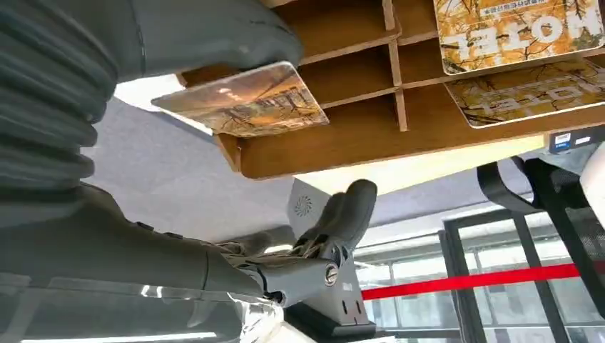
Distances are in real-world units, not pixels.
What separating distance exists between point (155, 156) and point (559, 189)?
6.383 feet

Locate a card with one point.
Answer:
(247, 98)

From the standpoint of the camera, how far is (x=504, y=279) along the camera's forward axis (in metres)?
1.16

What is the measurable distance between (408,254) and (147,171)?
292.4cm

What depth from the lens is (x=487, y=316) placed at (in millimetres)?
2794

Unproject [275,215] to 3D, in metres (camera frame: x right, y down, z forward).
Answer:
(-0.261, 0.397, 2.940)

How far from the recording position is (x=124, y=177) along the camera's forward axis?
2.12 meters

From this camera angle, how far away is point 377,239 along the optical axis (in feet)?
11.06

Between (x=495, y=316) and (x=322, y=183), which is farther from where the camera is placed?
(x=495, y=316)

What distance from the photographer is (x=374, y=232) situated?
3398mm

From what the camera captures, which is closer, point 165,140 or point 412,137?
point 412,137

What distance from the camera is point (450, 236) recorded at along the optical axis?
3088 mm

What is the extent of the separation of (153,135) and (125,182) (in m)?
0.72

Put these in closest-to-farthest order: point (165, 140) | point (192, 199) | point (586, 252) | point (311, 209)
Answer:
point (586, 252) < point (311, 209) < point (165, 140) < point (192, 199)

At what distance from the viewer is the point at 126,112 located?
1.51m

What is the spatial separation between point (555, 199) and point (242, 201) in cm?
211.7

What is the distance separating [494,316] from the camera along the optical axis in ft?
9.07

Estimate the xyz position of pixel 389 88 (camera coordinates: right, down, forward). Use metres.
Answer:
(0.046, -0.046, 0.165)
